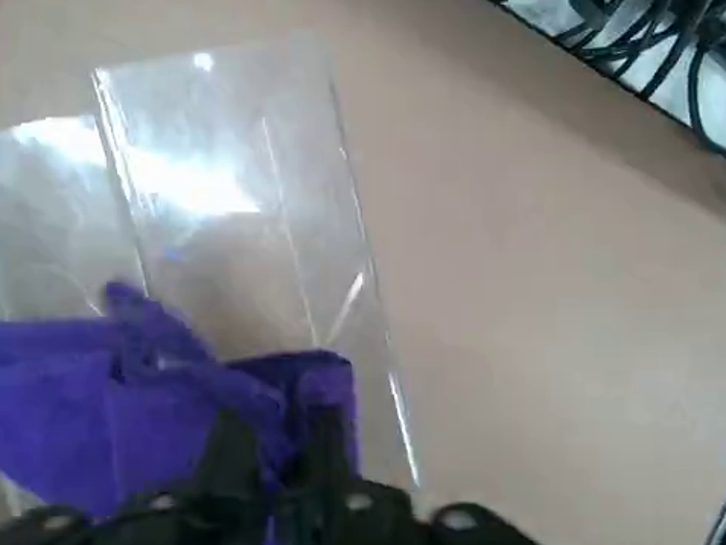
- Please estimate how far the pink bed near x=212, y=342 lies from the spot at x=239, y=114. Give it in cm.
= Not in view
- From this vantage point, how far off is the spot at x=209, y=3, in cm?
= 32.1
- Tell me the distance from the viewpoint to the towel near x=99, y=395. Give it in cm.
= 21.5
- Estimate how far the spot at x=402, y=54 lies from the spot at x=697, y=133 in the physical scene. Give it in cm.
= 19.9
